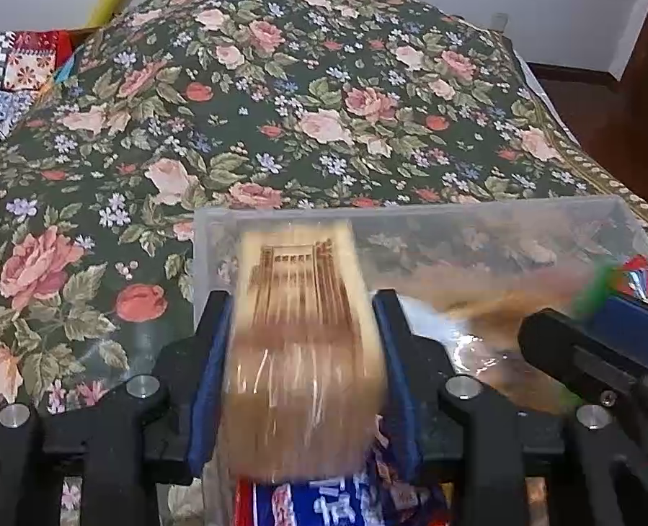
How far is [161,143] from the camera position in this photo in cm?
34.6

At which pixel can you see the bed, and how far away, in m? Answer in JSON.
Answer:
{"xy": [305, 99], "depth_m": 0.451}

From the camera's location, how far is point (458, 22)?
59.0cm

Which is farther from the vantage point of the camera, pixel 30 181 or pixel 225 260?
pixel 30 181

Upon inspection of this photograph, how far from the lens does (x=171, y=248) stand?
0.848ft

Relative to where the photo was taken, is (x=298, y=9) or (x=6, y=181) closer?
(x=6, y=181)

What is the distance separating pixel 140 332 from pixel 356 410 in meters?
0.161

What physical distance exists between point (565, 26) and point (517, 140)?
169.1 centimetres

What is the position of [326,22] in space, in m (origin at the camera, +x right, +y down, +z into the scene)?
(0.006, -0.324, 0.538)

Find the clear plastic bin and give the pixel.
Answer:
(559, 215)

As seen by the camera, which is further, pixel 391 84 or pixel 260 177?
pixel 391 84

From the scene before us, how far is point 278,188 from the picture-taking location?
358 mm

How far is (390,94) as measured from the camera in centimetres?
48.7

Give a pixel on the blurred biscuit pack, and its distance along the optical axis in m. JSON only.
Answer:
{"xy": [298, 358], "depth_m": 0.095}

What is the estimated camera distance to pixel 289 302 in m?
0.107

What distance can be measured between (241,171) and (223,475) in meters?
0.281

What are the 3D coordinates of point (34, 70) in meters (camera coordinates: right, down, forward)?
(-0.568, -0.354, 0.669)

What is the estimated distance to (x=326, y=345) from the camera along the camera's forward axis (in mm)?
97

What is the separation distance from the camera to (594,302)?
13.4 cm

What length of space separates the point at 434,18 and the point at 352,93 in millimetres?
255
